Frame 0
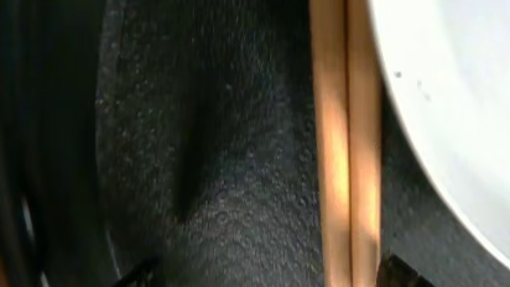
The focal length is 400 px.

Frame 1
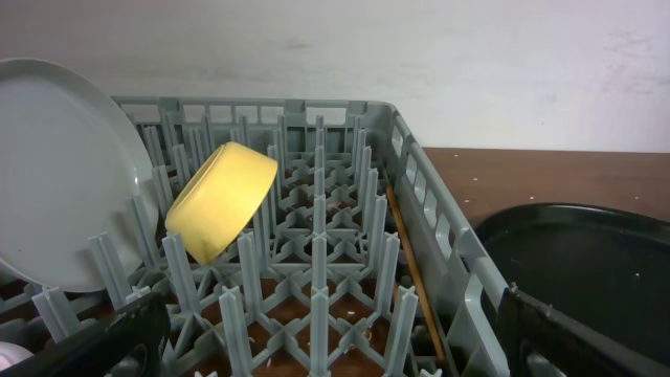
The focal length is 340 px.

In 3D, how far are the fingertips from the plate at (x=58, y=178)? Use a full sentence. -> The plate at (x=58, y=178) lies roughly 314 mm from the fingertips.
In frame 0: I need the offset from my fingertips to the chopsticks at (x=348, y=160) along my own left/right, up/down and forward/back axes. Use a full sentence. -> The gripper-frame move from the fingertips to the chopsticks at (x=348, y=160) is 18 mm right, 26 mm up and 11 mm forward.
